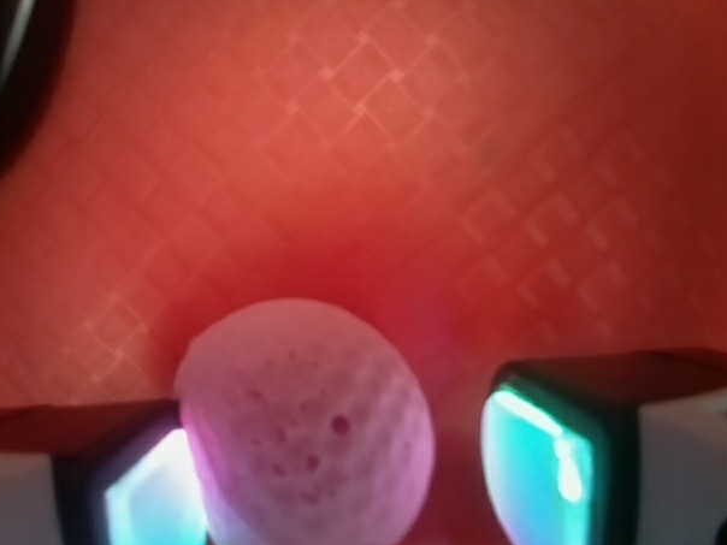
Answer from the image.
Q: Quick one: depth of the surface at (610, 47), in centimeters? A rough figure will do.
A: Around 8 cm.
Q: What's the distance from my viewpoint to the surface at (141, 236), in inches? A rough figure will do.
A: Around 4 in.
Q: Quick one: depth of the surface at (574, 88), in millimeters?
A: Around 85 mm.
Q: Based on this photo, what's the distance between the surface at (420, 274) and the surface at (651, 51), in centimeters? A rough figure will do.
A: Around 7 cm.
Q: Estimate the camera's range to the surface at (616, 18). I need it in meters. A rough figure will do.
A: Around 0.08 m.
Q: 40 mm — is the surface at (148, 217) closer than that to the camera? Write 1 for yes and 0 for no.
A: 0
